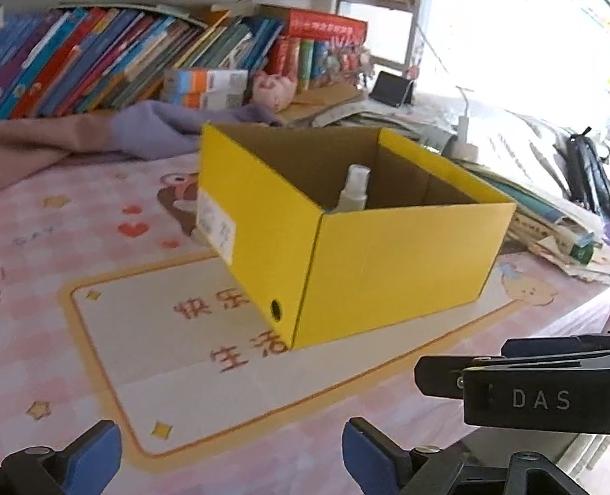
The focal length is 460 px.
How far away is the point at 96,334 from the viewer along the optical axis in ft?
1.06

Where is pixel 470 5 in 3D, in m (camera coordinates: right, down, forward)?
(0.603, -0.863, 1.396)

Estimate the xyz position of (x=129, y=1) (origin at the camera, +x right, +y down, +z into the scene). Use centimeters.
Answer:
(-33.6, -52.6, 81.3)

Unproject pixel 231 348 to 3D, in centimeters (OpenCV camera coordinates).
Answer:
(-5.6, 7.7, 34.2)

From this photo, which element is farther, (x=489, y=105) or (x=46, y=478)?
(x=489, y=105)

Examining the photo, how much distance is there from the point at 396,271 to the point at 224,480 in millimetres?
210

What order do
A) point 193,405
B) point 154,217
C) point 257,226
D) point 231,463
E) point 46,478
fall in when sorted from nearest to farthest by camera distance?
point 46,478 → point 231,463 → point 193,405 → point 257,226 → point 154,217

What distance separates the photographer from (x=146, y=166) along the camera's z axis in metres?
0.64

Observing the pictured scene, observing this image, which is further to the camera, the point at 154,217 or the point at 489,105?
the point at 489,105

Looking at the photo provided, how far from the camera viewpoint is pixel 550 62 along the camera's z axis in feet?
5.97

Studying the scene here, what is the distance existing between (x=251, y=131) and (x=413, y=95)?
650 mm

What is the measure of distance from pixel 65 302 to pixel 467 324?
0.38 meters

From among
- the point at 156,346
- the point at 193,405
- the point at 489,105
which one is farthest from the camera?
the point at 489,105

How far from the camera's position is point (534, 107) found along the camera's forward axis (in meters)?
1.88

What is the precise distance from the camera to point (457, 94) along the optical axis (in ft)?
5.05

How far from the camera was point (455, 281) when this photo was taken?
0.43 metres

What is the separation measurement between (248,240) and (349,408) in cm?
16.4

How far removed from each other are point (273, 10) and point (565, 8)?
5.416ft

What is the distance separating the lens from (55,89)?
0.67 m

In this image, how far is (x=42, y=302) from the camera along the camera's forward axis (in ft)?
1.12

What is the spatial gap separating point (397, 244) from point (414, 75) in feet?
2.53

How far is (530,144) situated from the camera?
1.56 m

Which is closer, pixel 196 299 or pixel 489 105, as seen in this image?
pixel 196 299
